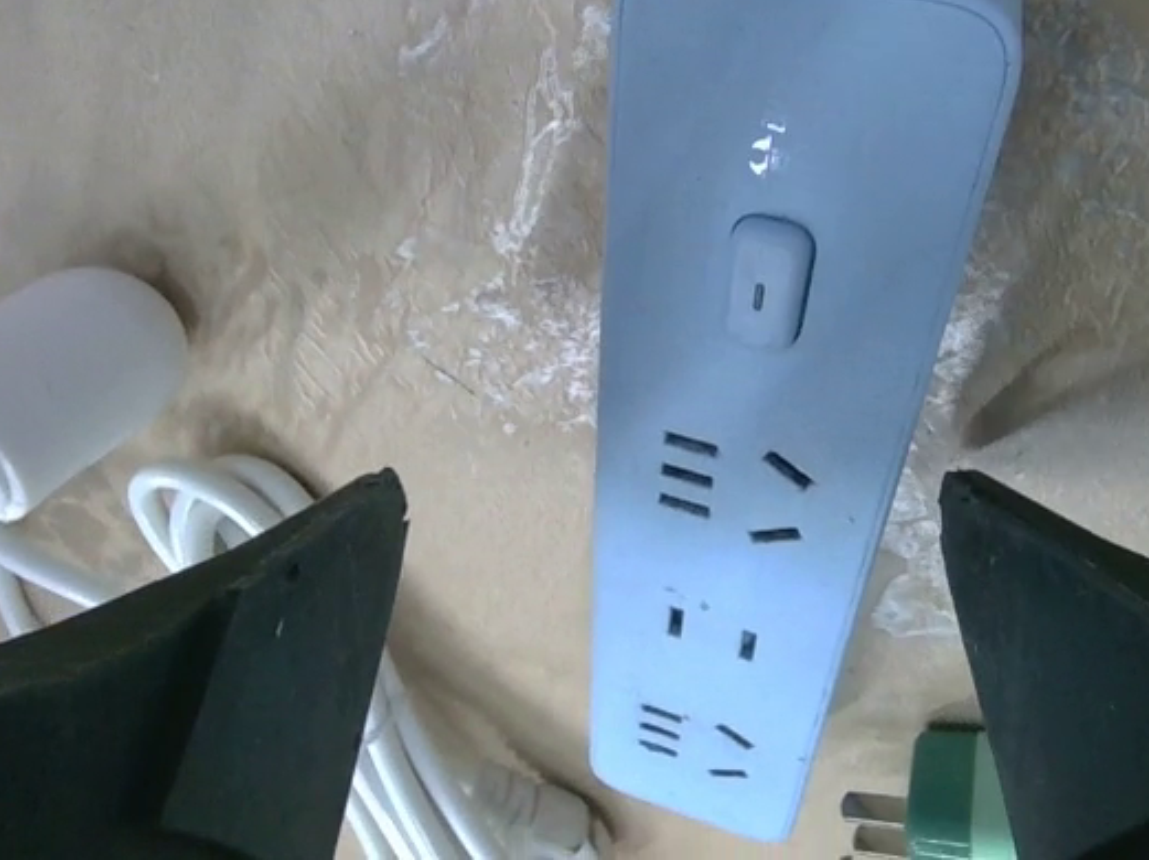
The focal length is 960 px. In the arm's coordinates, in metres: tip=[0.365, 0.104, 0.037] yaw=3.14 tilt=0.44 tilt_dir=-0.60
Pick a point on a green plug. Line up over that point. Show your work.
Green plug: pixel (936, 783)
Going straight down, the gripper lands at: (673, 513)
Error right in the picture ≈ 0.048 m
Error up in the picture ≈ -0.071 m
Picture right, in the arm's axes = (cos(yaw), sin(yaw)) = (cos(3.14), sin(3.14)) = (-1.000, 0.002)
Picture up, in the arm's axes = (-sin(yaw), cos(yaw)) = (-0.002, -1.000)
Move = error right × picture right + error up × picture up = 0.048 × (-1.000, 0.002) + (-0.071) × (-0.002, -1.000) = (-0.048, 0.071) m
Target = tip + move = (0.365, 0.104) + (-0.048, 0.071) = (0.317, 0.175) m
Distance to move = √((-0.048)² + 0.071²) = 0.086 m
Already lined up (within 0.02 m)? 0.086 ≥ 0.02, so no
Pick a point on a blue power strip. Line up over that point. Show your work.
Blue power strip: pixel (792, 243)
Going straight down, the gripper lands at: (673, 513)
Error right in the picture ≈ 0.017 m
Error up in the picture ≈ 0.051 m
Picture right, in the arm's axes = (cos(yaw), sin(yaw)) = (cos(3.14), sin(3.14)) = (-1.000, 0.002)
Picture up, in the arm's axes = (-sin(yaw), cos(yaw)) = (-0.002, -1.000)
Move = error right × picture right + error up × picture up = 0.017 × (-1.000, 0.002) + 0.051 × (-0.002, -1.000) = (-0.017, -0.051) m
Target = tip + move = (0.365, 0.104) + (-0.017, -0.051) = (0.348, 0.053) m
Distance to move = √((-0.017)² + (-0.051)²) = 0.054 m
Already lined up (within 0.02 m)? 0.054 ≥ 0.02, so no
